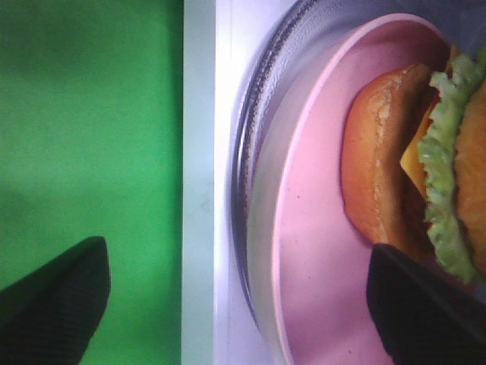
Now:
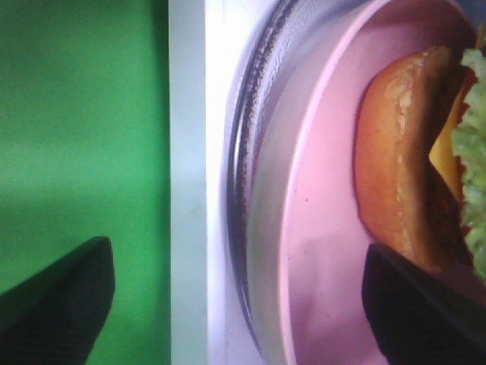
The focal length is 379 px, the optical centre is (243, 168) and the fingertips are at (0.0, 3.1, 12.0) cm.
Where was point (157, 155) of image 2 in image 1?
[171, 156]
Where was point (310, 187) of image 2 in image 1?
[302, 186]
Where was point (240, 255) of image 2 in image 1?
[241, 242]
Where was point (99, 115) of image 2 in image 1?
[121, 121]
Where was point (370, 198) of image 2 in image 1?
[353, 196]
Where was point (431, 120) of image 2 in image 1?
[407, 130]
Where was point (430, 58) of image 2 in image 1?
[408, 75]
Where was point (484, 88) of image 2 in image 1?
[446, 107]
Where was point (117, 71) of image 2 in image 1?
[138, 81]
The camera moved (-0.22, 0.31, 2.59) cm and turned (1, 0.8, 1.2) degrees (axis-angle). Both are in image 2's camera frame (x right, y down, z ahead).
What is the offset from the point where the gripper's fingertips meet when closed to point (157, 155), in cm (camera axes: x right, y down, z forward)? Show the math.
Match in image 1: (171, 156)
Lens distortion: small
Corrected for the turn = (171, 156) rotated by (-1, -0.8, -1.2) degrees = (165, 164)
Disparity in y = 164 - 155 = 9 px, too small to triangulate
Depth: about 16.5 cm
Right of the camera = (x - centre x) * depth / focal length = (157 - 243) * 16.5 / 379 = -3.7 cm
Down from the camera = (y - centre y) * depth / focal length = (155 - 168) * 16.5 / 379 = -0.6 cm
Offset = (right, down, depth) - fingertips = (-3.7, -0.6, 16.5) - (0.0, 3.1, 12.0) = (-3.7, -3.7, 4.5) cm
Between the fingers? no
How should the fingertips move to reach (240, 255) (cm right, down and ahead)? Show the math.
Match in image 1: (241, 242)
Lens distortion: small
Corrected for the turn = (241, 242) rotated by (-1, -0.8, -1.2) degrees = (237, 249)
Disparity in y = 249 - 255 = -6 px, too small to triangulate
Depth: about 13.4 cm
Right of the camera = (x - centre x) * depth / focal length = (240 - 243) * 13.4 / 379 = -0.1 cm
Down from the camera = (y - centre y) * depth / focal length = (255 - 168) * 13.4 / 379 = 3.1 cm
Offset = (right, down, depth) - fingertips = (-0.1, 3.1, 13.4) - (0.0, 3.1, 12.0) = (-0.1, 0.0, 1.4) cm
Between the fingers? maybe
